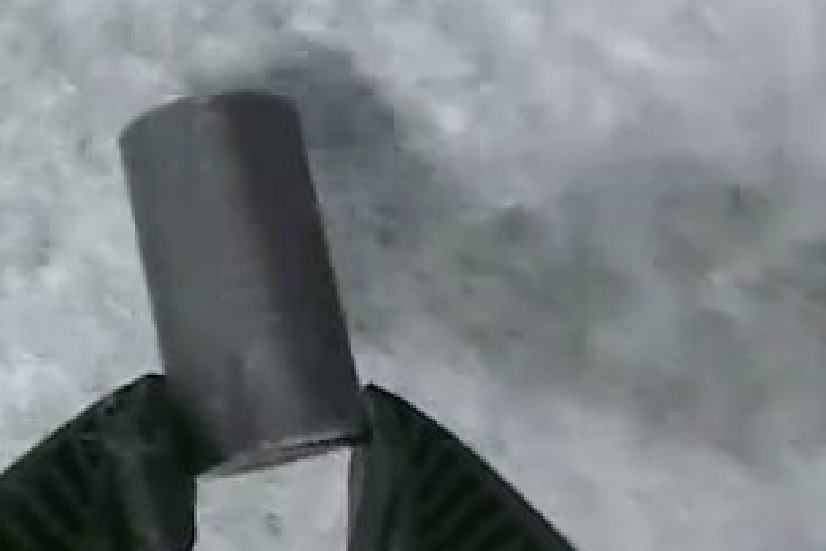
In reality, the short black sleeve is 0.018 metres wide.
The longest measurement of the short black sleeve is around 0.035 metres.
